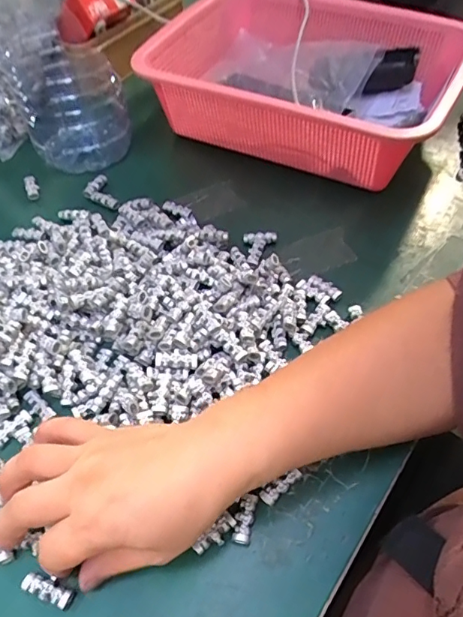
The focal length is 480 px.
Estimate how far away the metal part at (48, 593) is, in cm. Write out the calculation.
Edges: (24, 577), (74, 600)
True size ≈ 3.2 cm
Size in pixels = √((74 − 24)² + (600 − 577)²) = 55 px
Depth = focal length × true size / size in pixels = 480 × 3.2 / 55 = 27.9 cm
